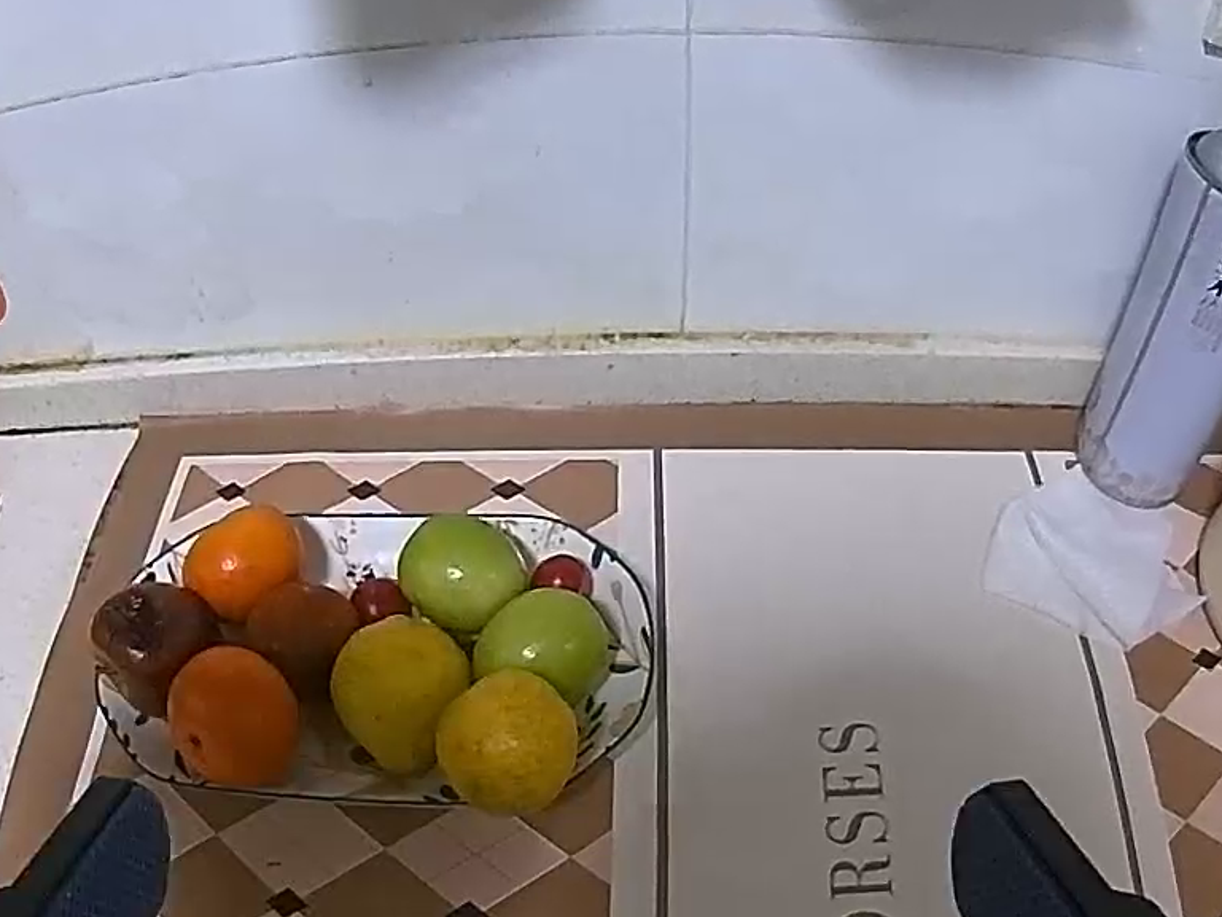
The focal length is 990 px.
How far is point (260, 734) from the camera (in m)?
0.398
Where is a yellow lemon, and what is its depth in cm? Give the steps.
Position in the image: (505, 739)
Opposite edges: (436, 741), (581, 741)
Size in the image = 581 - 436 = 145 px
Physical size ≈ 5.7 cm
Depth = focal length × physical size / size in the image = 990 × 5.7 / 145 = 38.9 cm
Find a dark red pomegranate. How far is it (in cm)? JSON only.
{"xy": [151, 636], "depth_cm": 42.1}
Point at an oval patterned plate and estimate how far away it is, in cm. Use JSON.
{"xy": [637, 640], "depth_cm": 45.8}
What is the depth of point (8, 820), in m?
0.433
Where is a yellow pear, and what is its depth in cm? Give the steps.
Position in the image: (401, 691)
Opposite edges: (365, 755), (425, 623)
Size in the image = √((425 - 365)² + (755 - 623)²) = 145 px
Physical size ≈ 6.3 cm
Depth = focal length × physical size / size in the image = 990 × 6.3 / 145 = 43.0 cm
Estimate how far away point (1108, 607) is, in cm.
45.8
